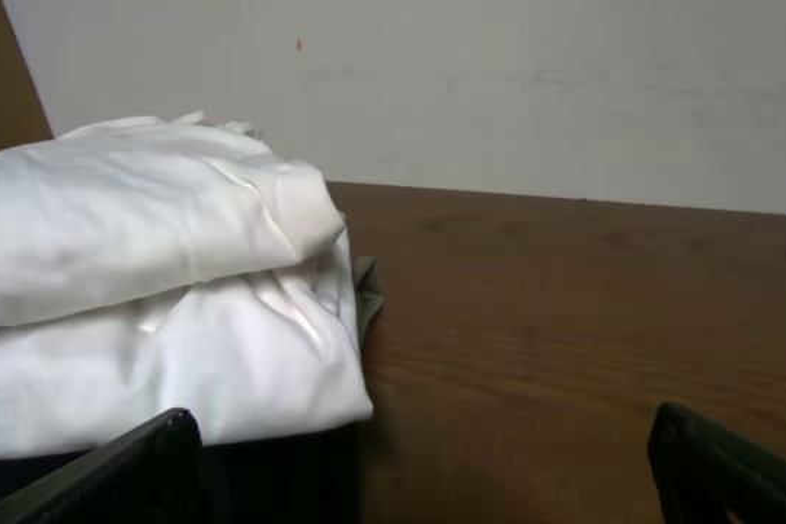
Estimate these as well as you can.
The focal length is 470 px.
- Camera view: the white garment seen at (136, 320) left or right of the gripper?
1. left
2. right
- 1. left
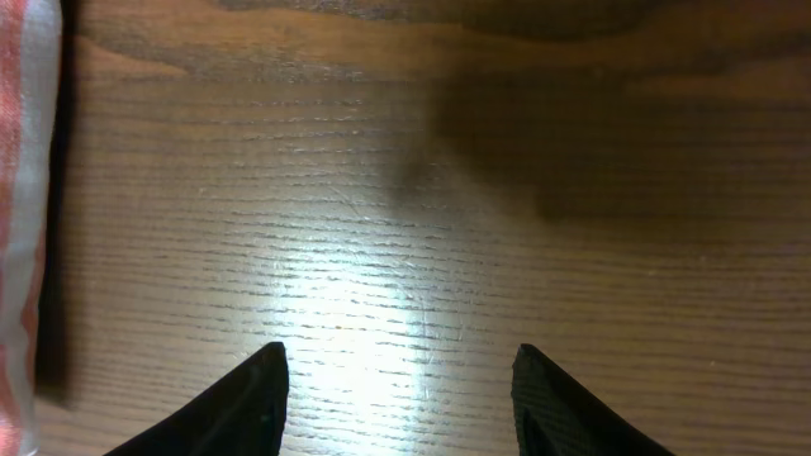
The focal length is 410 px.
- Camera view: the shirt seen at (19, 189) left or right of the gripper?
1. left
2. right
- 1. left
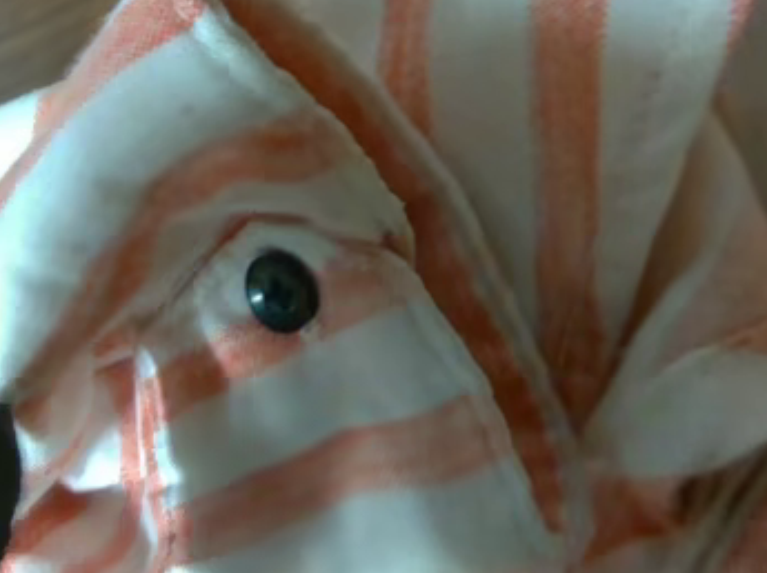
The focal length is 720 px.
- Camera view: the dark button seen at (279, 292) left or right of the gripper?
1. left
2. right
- 1. left
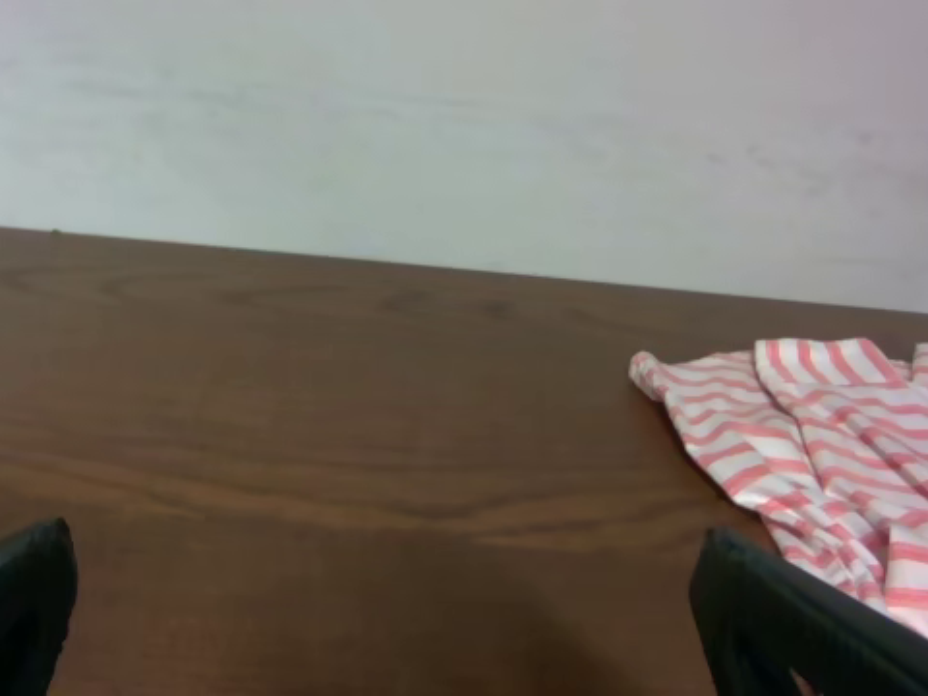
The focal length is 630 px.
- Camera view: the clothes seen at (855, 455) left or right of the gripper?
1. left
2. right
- 2. right
